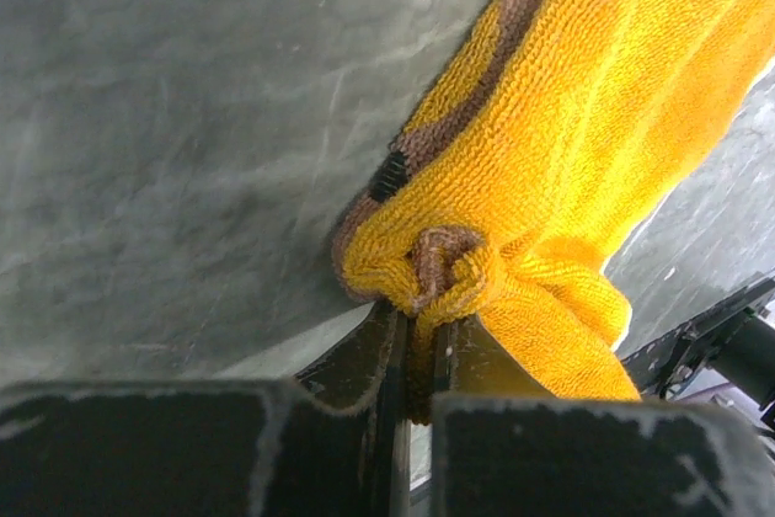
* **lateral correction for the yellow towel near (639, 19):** right
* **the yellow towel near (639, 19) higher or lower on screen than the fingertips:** higher
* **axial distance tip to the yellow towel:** 38mm
